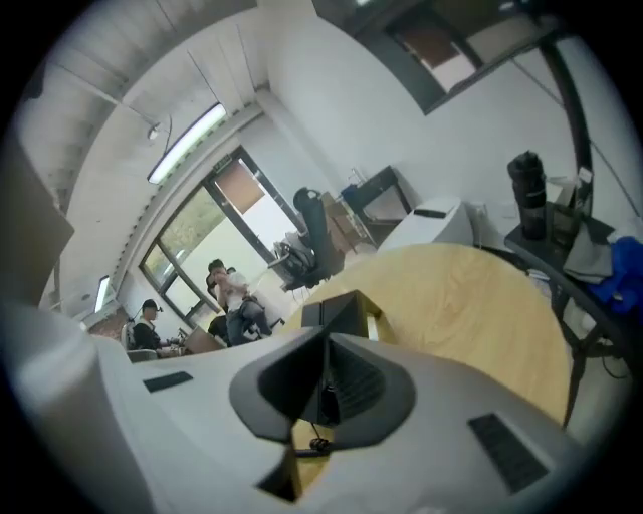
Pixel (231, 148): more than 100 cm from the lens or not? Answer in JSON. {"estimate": true}
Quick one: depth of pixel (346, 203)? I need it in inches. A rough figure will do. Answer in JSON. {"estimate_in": 42}
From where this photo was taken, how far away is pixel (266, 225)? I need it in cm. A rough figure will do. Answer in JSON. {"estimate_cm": 240}
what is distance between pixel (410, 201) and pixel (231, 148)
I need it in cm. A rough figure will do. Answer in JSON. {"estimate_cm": 260}
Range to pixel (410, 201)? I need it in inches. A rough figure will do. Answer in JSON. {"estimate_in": 42}
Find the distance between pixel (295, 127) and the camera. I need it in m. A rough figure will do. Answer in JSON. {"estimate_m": 1.59}
